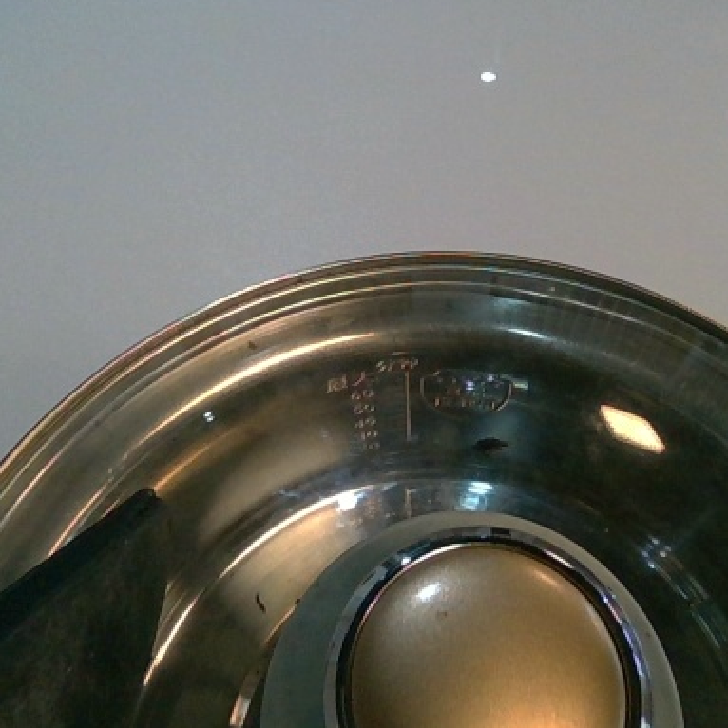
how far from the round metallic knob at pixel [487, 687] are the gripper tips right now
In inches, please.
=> 0.9 in
